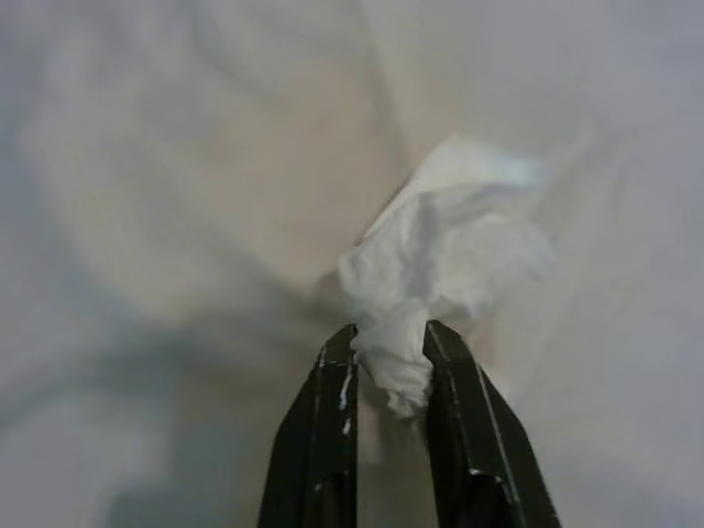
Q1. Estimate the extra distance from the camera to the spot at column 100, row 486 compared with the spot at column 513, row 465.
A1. 51 millimetres.

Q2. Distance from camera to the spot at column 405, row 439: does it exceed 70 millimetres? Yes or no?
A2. Yes.

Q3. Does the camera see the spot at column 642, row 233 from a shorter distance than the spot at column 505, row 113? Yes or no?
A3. Yes.

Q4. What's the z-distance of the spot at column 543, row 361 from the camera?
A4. 105 millimetres.

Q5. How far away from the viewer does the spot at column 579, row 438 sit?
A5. 98 millimetres.

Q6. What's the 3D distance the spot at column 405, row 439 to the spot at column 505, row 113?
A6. 101 millimetres.

